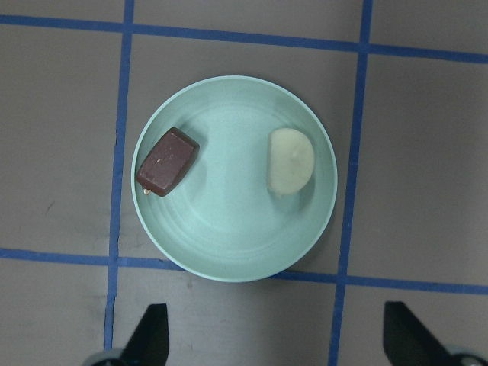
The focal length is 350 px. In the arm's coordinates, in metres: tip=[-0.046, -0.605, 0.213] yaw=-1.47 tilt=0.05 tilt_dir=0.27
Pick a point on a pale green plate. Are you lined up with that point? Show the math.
Pale green plate: pixel (219, 225)
Spot straight below the gripper: (260, 228)
Gap right in the picture ≈ -0.043 m
Gap up in the picture ≈ 0.003 m
Picture right, in the arm's axes = (cos(yaw), sin(yaw)) = (cos(-1.47), sin(-1.47)) = (0.101, -0.995)
Picture up, in the arm's axes = (-sin(yaw), cos(yaw)) = (0.995, 0.101)
Move = gap right * picture right + gap up * picture up = -0.043 * (0.101, -0.995) + 0.003 * (0.995, 0.101) = (-0.001, 0.043) m
Goal = tip + move = (-0.046, -0.605) + (-0.001, 0.043) = (-0.047, -0.562) m
Distance to move = sqrt((-0.001)^2 + 0.043^2) = 0.043 m
Lined up (within 0.02 m)? 0.043 >= 0.02, so no
